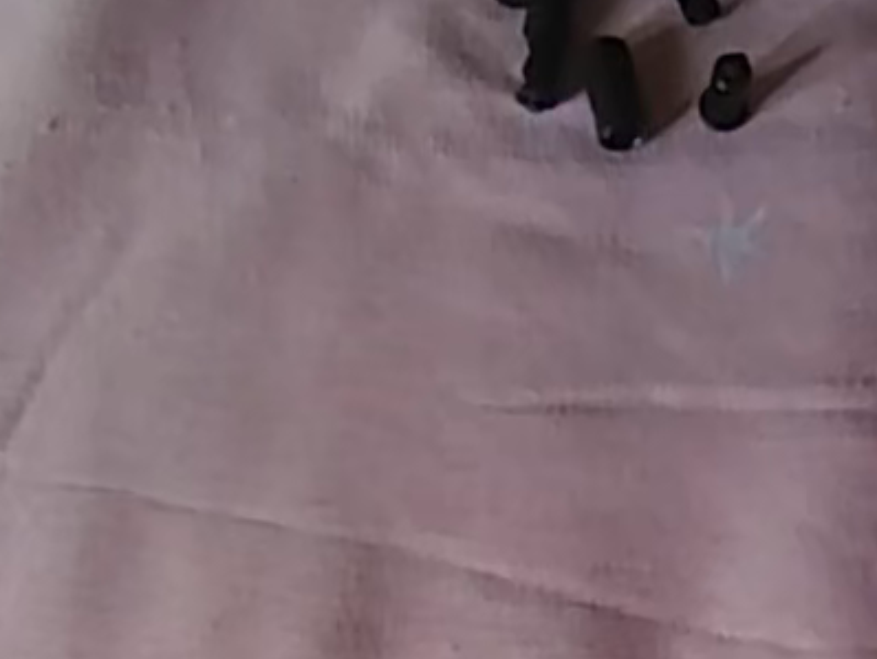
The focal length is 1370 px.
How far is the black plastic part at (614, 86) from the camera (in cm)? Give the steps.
Edge pixels: (603, 36), (622, 151)
Actual size ≈ 2.1 cm
Apparent size = √((622 − 603)² + (151 − 36)²) = 117 px
Depth = focal length × actual size / apparent size = 1370 × 2.1 / 117 = 24.6 cm
